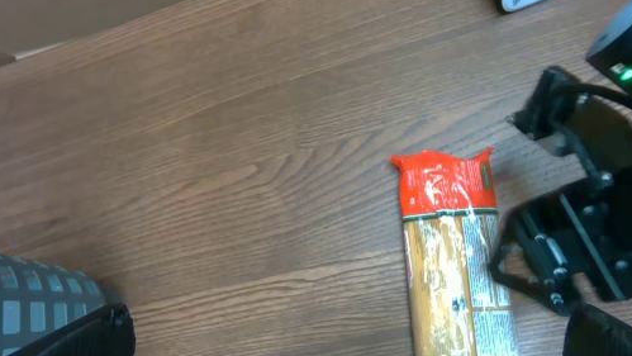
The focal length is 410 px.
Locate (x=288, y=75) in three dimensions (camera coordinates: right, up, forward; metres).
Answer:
(-0.031, 0.118, 0.479)

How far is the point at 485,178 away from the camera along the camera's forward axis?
37.4cm

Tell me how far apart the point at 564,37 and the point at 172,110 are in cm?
44.3

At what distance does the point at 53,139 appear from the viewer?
1.819 ft

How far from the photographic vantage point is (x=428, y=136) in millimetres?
410

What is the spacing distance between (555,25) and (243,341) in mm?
446

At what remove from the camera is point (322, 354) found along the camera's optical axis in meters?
0.381

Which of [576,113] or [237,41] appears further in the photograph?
[237,41]

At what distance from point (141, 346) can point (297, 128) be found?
0.922 feet

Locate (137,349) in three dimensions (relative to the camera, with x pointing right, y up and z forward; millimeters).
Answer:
(-185, -178, 437)

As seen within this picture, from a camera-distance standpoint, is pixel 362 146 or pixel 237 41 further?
pixel 237 41

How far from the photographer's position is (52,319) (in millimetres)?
348

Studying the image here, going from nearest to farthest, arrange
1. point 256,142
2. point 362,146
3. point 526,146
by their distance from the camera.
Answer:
1. point 526,146
2. point 362,146
3. point 256,142

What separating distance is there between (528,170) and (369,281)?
0.601 ft

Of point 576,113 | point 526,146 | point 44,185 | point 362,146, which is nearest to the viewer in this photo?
point 576,113

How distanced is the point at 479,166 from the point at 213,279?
29.0 cm

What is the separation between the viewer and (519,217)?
0.784ft

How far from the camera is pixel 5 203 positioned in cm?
54.6

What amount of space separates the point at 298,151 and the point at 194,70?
183mm

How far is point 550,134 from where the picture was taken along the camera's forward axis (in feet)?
0.827

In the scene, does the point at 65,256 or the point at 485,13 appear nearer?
the point at 485,13

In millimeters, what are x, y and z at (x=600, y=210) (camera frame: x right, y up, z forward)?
(161, -19, 220)

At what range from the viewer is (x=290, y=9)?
0.504 m
